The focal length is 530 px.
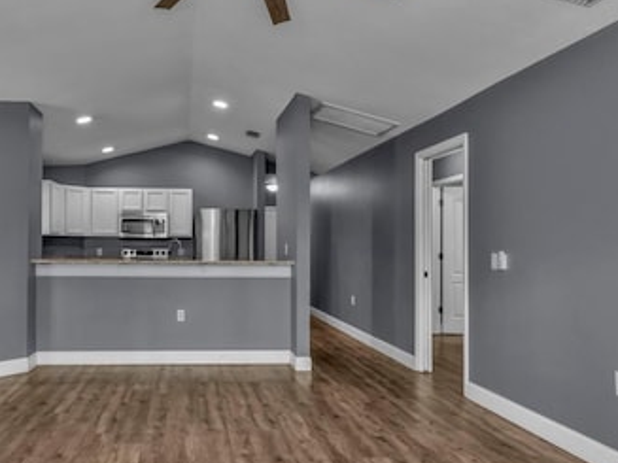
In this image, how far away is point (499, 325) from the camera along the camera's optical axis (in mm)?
4122

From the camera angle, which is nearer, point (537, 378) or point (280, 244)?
point (537, 378)

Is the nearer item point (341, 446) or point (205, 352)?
point (341, 446)

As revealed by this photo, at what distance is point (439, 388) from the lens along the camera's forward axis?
471 cm

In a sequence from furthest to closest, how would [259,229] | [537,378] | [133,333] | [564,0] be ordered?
[259,229] → [133,333] → [537,378] → [564,0]

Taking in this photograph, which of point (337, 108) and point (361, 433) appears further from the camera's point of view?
point (337, 108)

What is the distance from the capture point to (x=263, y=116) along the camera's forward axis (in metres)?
6.21

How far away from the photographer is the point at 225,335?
17.5ft

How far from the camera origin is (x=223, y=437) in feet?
10.7

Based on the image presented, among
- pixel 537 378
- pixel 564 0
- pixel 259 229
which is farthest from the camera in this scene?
pixel 259 229

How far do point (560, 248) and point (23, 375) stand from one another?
430cm

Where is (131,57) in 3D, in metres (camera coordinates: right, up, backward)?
(-1.51, 1.47, -4.27)

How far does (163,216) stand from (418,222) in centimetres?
439

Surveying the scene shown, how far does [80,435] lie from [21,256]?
6.74 ft

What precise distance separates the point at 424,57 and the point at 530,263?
1.55 m

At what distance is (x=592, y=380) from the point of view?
3.29 meters

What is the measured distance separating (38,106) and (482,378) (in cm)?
453

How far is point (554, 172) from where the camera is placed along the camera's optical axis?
11.8 ft

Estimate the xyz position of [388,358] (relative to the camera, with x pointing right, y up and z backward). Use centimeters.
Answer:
(76, -132, -583)

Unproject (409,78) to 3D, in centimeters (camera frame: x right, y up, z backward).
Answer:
(72, 118, -430)

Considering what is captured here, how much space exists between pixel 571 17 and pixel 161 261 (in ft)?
12.4

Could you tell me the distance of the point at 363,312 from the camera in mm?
6703

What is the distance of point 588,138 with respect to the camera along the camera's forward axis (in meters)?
3.33
